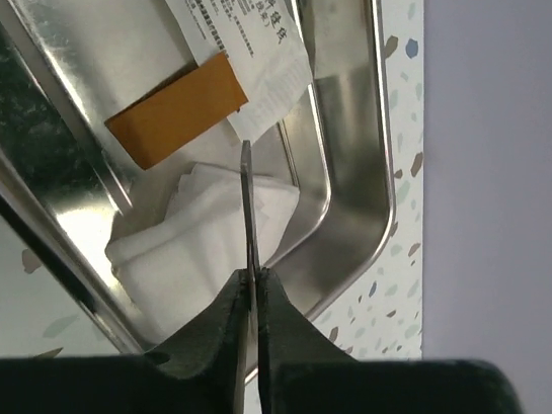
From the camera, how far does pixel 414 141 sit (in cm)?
31.2

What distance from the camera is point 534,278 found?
12.25 inches

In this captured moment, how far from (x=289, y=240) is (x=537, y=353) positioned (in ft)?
0.898

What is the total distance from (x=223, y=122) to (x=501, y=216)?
23.7 cm

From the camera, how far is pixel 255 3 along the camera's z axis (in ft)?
0.557

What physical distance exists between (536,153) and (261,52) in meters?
0.197

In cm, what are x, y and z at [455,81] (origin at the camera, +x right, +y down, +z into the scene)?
(12.5, -8.8, 27.4)

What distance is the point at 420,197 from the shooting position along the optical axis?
1.152ft

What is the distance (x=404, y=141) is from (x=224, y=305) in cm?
23.8

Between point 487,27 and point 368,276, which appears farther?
point 368,276

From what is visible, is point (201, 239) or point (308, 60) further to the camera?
point (308, 60)

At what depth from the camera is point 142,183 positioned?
171mm

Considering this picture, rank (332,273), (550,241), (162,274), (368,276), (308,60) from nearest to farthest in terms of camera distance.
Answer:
(162,274) < (308,60) < (332,273) < (550,241) < (368,276)

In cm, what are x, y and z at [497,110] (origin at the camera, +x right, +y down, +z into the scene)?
(14.9, -6.5, 26.2)

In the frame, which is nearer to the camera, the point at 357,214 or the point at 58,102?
the point at 58,102

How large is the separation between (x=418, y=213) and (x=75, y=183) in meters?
0.294

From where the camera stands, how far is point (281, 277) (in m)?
0.241

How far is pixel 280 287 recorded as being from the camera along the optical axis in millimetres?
124

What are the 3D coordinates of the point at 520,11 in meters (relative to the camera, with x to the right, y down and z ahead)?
(0.138, -0.111, 0.222)

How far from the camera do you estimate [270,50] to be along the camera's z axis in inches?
7.21

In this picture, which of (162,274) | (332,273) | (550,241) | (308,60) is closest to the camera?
(162,274)

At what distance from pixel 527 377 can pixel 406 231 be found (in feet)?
0.631

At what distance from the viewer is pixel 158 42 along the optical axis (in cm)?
15.3
